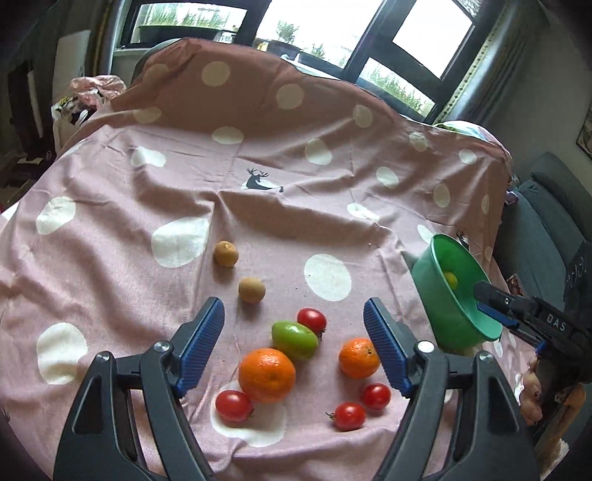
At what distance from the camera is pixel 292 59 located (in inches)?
36.61

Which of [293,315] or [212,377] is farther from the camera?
[293,315]

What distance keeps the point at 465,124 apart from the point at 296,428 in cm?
102.3

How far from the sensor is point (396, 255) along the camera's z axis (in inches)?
12.27

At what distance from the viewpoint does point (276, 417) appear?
0.150m

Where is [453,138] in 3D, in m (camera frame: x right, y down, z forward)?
(0.516, -0.339, 0.556)

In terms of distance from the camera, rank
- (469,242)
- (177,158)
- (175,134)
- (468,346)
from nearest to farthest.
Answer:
(468,346) → (177,158) → (175,134) → (469,242)

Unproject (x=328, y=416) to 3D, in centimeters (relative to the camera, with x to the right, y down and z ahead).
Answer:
(3.0, 16.0, 16.3)

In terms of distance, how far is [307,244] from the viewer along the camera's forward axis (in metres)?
0.303

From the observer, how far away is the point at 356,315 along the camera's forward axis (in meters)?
0.256

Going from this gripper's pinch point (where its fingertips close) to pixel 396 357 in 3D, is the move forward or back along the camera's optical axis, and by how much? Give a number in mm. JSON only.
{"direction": "back", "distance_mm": 58}

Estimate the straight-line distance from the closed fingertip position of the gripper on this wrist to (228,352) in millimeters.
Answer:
98

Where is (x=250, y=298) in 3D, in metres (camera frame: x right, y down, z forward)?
(-0.044, 0.054, 0.209)

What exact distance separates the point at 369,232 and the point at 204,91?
45.9 centimetres

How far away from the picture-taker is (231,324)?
0.197 meters

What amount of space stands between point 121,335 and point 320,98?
57.9cm

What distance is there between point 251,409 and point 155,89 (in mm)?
589

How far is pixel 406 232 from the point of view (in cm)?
43.3

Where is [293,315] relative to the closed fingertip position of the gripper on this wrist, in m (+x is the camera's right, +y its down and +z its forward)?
(-0.003, 0.041, 0.099)

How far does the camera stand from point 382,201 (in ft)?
1.568

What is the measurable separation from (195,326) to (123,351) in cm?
12.1

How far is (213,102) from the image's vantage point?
1.346 ft

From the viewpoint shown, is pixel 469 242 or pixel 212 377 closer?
pixel 212 377

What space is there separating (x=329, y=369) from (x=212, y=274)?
15.1 centimetres

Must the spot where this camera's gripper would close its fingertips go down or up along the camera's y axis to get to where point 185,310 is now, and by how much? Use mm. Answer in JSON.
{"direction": "down", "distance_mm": 19}

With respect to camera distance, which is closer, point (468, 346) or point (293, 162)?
point (468, 346)

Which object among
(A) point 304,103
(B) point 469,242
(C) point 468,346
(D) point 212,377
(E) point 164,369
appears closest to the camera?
(E) point 164,369
